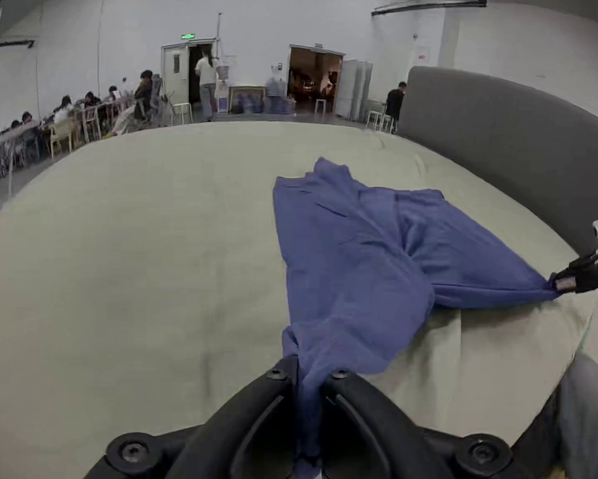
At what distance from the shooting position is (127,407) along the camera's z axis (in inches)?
4.65

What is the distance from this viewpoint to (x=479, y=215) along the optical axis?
49.6 cm

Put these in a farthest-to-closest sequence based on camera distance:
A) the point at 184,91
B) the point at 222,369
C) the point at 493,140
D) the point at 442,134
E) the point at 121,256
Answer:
the point at 184,91 → the point at 442,134 → the point at 493,140 → the point at 121,256 → the point at 222,369

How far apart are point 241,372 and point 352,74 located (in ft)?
24.065

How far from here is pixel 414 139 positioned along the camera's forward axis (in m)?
1.260

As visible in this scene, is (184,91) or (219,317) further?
(184,91)

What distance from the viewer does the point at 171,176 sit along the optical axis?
0.449 metres

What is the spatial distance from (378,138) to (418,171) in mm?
503

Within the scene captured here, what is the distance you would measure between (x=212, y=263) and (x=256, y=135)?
700 millimetres

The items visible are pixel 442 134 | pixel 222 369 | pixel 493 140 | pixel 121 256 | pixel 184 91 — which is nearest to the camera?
pixel 222 369

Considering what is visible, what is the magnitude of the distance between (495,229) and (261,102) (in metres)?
6.305

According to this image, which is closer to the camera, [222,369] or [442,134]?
[222,369]

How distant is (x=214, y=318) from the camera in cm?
20.2

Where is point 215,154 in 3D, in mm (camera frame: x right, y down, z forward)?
(-225, -233, 587)

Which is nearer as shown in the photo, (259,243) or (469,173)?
(259,243)

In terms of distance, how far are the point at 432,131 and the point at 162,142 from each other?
1.325 meters

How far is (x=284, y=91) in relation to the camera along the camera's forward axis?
5596mm

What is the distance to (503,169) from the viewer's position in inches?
29.13

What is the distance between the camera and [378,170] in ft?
2.060

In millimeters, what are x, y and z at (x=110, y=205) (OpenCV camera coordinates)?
(-346, -68, 340)

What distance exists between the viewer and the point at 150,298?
206 mm

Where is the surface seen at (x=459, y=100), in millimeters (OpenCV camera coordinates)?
(809, -732, 885)

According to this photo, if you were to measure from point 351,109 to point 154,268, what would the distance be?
273.92 inches
